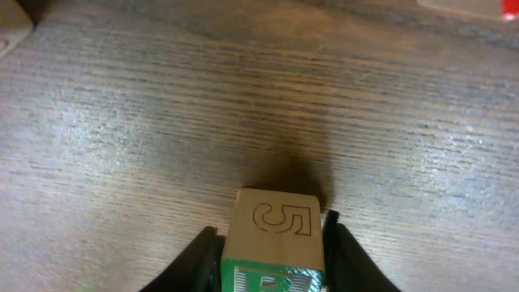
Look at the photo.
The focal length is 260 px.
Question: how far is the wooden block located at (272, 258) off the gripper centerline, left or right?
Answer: Best guess: 0.005 metres to the right.

